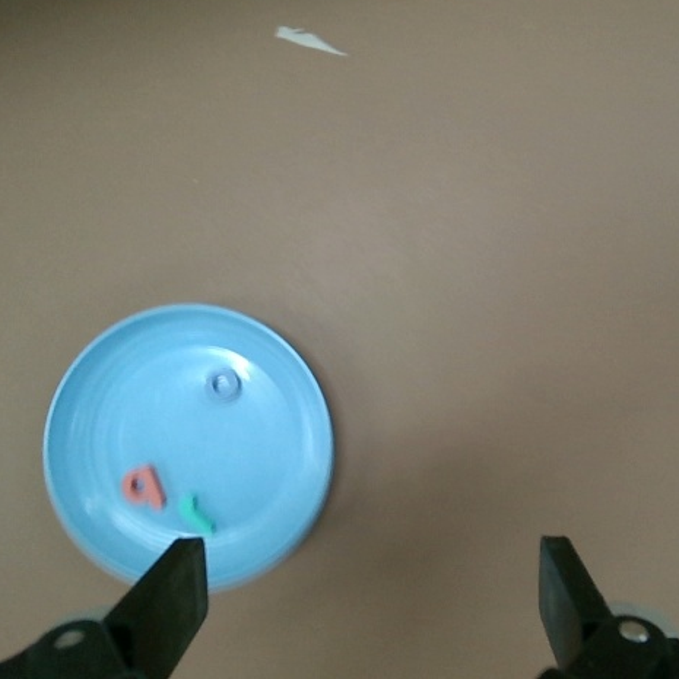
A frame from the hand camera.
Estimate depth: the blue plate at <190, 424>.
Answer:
0.410 m.
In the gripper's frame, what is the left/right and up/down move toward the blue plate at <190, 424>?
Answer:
Shift 0.150 m to the left and 0.024 m down.
